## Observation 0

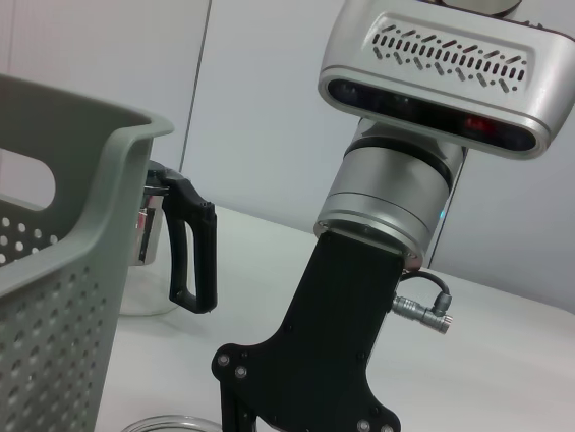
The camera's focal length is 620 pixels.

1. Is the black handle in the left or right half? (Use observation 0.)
Left.
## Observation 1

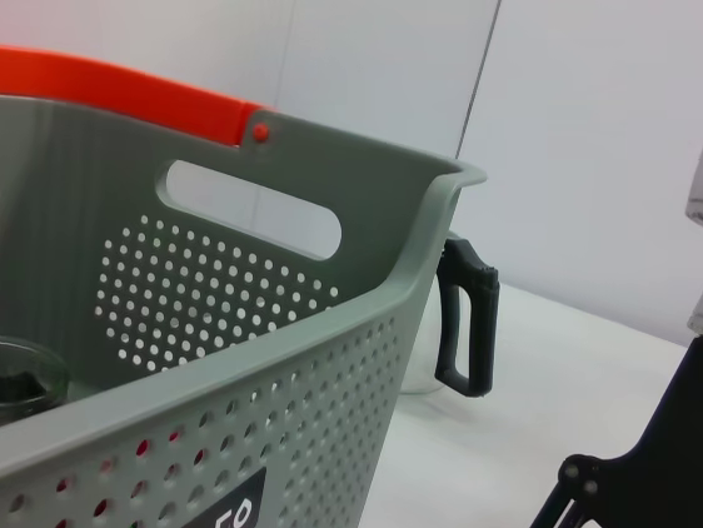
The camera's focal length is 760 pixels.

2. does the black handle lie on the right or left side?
Right.
